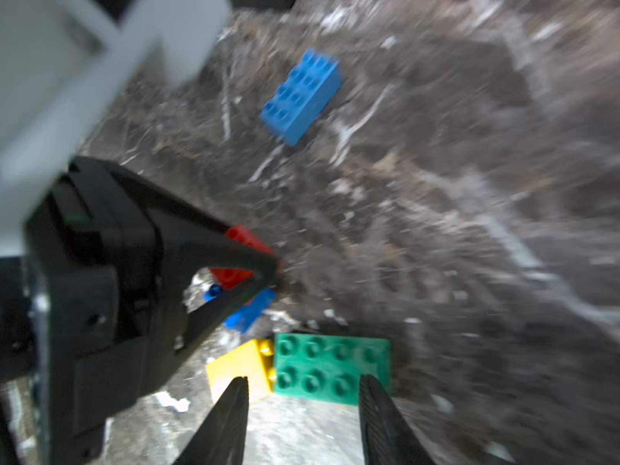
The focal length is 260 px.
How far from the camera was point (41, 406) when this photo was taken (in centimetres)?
5.8

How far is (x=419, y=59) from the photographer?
0.207 meters

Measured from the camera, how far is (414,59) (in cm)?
20.8

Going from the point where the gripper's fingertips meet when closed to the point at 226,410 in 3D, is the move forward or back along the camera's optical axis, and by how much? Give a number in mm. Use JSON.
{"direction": "back", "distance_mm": 21}

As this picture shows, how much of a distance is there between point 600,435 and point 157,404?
0.258 m

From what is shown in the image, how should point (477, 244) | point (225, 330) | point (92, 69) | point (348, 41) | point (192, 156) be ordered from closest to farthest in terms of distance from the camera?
point (92, 69) → point (477, 244) → point (225, 330) → point (348, 41) → point (192, 156)

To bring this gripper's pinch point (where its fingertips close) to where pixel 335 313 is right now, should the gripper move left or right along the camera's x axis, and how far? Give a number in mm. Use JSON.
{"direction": "right", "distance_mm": 20}

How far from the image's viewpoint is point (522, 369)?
13.5cm

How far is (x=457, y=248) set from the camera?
16.0cm

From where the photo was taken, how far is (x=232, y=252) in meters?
0.110

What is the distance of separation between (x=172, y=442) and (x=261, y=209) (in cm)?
17.1

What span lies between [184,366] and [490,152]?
25.3 centimetres

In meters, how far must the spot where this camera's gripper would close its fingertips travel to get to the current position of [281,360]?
0.063

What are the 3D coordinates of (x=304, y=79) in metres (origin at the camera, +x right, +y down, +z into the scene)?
(-0.005, -0.111, 0.206)

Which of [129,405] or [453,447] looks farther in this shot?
[453,447]

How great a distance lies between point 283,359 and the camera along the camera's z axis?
15.2 cm

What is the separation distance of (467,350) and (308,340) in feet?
0.285

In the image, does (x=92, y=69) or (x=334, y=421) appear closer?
(x=92, y=69)

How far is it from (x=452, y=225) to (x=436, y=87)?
0.098 meters

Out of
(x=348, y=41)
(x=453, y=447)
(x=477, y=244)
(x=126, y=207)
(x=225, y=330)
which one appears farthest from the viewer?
(x=348, y=41)

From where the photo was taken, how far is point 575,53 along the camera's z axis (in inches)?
6.80

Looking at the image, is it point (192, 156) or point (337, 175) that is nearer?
point (337, 175)

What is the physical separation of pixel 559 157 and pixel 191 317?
8.57 inches

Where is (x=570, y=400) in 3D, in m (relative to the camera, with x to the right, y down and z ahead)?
(0.123, 0.074, 0.127)

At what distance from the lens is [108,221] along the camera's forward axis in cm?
7.4

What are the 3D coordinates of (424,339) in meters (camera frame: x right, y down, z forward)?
(0.065, 0.057, 0.152)

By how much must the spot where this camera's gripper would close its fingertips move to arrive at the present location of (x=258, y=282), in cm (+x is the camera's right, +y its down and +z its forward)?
(-2.4, -2.7, 4.6)
